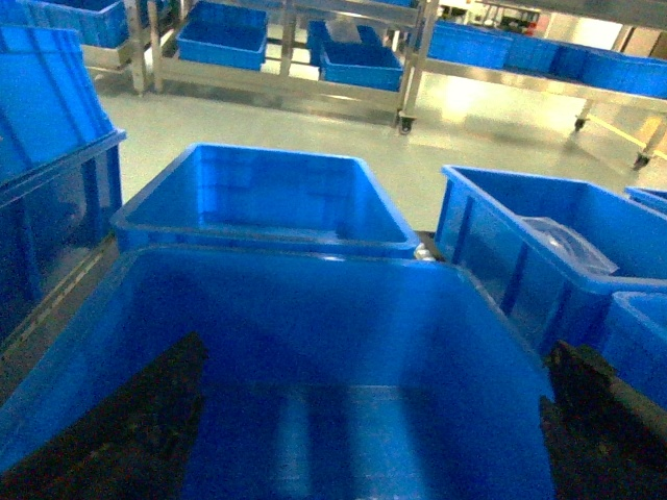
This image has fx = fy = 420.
Query: For the log: distance between pixel (314, 474) and pixel (561, 358) in centimetres?
Result: 33.3 centimetres
Query: From this vantage point, how far off is pixel (617, 479) in centimetres?
Result: 6.9 centimetres
Query: Compute the norm of the vector from pixel (325, 201) to pixel (345, 479). (Unit: centimetres)
Result: 55.5 centimetres
Query: From where this photo was taken, how far away is pixel (383, 297) in centimetres?
Result: 42.2 centimetres
Query: Pixel (325, 201) and pixel (163, 461): which is further from the camera?
Result: Pixel (325, 201)
Query: Please identify which of pixel (345, 479) and pixel (561, 358) is nearest the camera.
Result: Pixel (561, 358)
Query: Work out how far pixel (314, 474) is from the camera's viewpoint. (Unit: centimetres)
Result: 37.3 centimetres
Query: Distance of pixel (383, 297) relative to pixel (163, 461) in centimetres?
Result: 35.5 centimetres
